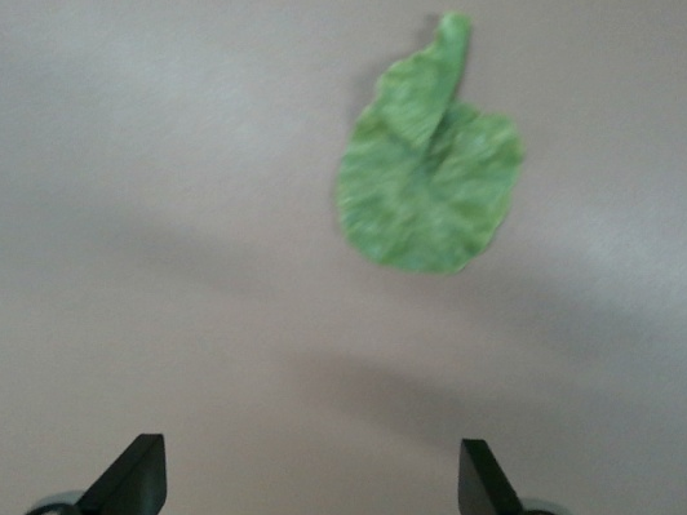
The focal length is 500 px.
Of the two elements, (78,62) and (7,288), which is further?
(7,288)

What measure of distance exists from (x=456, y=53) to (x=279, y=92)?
10.5 cm

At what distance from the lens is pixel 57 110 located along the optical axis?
1.028ft

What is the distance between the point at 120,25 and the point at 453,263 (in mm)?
249

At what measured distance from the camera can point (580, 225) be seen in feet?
1.00

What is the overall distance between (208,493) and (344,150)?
0.833 ft

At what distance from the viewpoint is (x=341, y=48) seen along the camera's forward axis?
299 mm

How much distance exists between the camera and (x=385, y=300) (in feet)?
1.05

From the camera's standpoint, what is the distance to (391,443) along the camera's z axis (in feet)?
1.09

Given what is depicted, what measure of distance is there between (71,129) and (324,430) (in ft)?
0.83

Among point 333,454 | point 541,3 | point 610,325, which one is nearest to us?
point 541,3

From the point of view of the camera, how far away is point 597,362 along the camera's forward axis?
31.8 centimetres

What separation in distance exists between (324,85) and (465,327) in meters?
0.17

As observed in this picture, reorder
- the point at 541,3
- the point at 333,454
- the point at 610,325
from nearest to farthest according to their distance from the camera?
the point at 541,3 → the point at 610,325 → the point at 333,454

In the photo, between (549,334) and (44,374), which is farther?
(44,374)

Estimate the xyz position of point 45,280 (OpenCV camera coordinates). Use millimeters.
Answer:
(-197, 16, 330)

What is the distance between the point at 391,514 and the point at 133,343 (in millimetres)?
212

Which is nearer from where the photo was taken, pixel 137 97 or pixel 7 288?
pixel 137 97

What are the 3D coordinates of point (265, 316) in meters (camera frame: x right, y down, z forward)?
(-0.051, 0.039, 0.325)

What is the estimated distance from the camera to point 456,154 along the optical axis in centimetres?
30.0

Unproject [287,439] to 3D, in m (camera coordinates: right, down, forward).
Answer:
(-0.038, 0.124, 0.337)

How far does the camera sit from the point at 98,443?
13.59 inches

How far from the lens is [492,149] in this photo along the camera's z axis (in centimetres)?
29.6
